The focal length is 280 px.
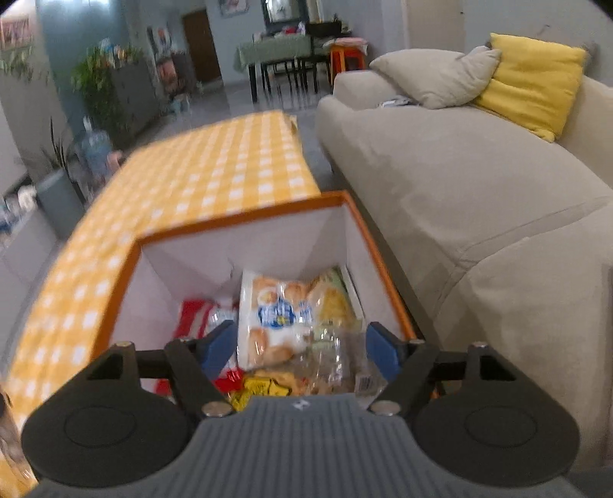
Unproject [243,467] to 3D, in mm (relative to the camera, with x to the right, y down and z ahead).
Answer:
(-10, 34, 37)

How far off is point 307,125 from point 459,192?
185.6cm

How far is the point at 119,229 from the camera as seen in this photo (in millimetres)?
496

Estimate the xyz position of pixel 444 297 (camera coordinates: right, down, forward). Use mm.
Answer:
(225, 63, 408)

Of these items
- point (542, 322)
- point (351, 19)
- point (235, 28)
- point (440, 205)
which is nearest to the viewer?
point (542, 322)

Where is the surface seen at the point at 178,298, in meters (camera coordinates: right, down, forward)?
(-0.143, 0.048, 0.310)

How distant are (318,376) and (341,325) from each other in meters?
0.05

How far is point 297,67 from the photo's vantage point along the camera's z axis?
3185 millimetres

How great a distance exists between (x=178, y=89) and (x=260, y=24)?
1841 millimetres

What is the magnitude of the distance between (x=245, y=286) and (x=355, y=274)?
10.8 cm

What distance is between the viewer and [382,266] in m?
0.18

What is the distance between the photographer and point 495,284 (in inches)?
12.60

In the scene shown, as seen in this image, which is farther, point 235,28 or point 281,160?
point 235,28

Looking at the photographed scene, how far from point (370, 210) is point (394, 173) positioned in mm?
135

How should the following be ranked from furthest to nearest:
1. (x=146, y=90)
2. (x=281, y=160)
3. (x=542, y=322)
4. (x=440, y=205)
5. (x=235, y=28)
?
1. (x=235, y=28)
2. (x=146, y=90)
3. (x=281, y=160)
4. (x=440, y=205)
5. (x=542, y=322)

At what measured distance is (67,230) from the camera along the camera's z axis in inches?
52.45

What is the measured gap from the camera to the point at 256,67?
2916 mm

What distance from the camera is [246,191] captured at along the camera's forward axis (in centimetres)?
50.6

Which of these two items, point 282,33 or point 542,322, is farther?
point 282,33

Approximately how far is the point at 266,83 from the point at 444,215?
3506mm

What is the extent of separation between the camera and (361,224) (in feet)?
0.70

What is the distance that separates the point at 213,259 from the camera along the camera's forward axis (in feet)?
0.92

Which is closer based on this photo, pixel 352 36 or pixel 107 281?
pixel 107 281
